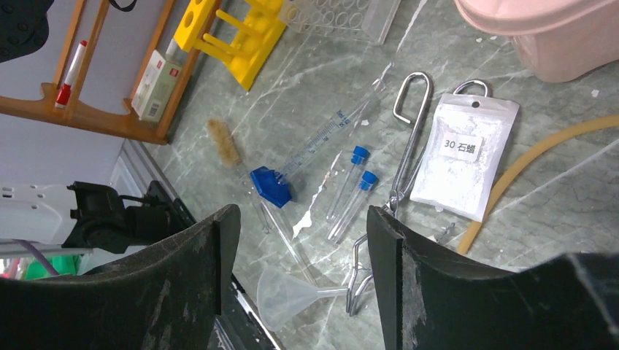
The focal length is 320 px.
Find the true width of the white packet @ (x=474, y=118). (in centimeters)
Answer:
5.6 cm
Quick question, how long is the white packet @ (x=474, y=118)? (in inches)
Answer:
3.7 in
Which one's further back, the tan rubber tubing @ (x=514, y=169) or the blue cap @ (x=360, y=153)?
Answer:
The blue cap
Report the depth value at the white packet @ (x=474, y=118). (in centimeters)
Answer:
25.0 cm
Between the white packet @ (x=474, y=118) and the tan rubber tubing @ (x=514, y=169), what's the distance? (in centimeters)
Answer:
4.9 cm
